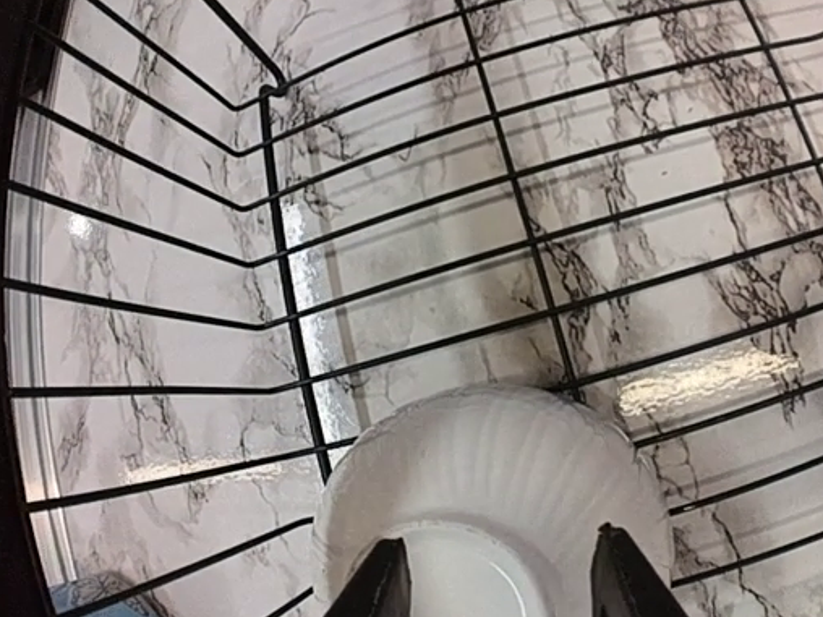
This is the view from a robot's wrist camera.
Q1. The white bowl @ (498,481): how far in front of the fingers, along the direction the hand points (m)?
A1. 0.03

